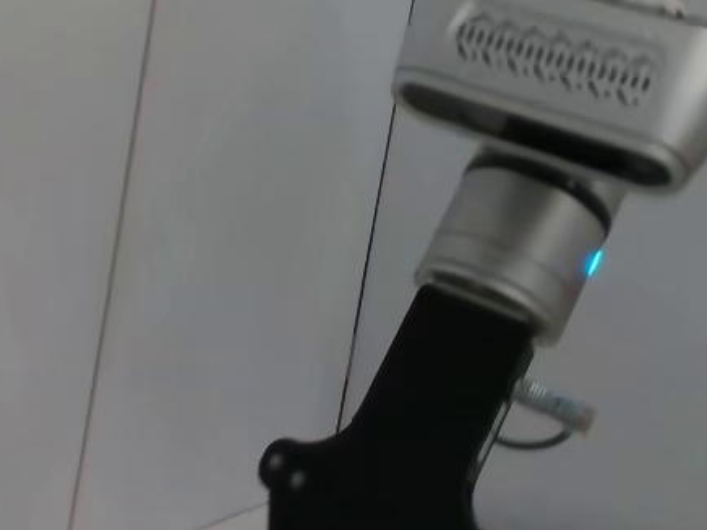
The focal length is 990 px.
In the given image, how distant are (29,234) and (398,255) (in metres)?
0.49

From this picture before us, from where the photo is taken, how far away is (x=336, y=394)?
99.9 cm

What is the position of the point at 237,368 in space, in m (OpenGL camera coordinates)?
(-0.095, -0.085, -0.806)

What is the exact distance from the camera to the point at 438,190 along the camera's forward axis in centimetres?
98.1

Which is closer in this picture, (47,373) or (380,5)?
(47,373)

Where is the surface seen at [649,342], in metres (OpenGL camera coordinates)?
(0.267, -0.070, -0.898)

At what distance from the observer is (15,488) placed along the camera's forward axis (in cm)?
58.8

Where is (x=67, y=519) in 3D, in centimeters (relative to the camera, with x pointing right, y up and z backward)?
(-18.5, -16.5, -64.0)

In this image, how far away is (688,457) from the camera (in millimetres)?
889

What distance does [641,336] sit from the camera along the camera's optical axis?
901 mm

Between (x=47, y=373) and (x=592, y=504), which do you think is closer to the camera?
(x=47, y=373)

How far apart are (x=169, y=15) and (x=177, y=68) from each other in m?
0.04

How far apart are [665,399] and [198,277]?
0.44m

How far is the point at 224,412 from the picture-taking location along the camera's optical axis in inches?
31.45

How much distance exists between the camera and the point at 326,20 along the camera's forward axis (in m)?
0.84

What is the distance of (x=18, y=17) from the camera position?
1.724ft

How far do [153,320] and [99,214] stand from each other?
0.10 meters

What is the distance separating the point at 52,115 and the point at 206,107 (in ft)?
0.52

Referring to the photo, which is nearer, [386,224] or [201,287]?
[201,287]

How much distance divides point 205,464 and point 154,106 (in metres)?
0.30

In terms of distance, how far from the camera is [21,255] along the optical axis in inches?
21.96
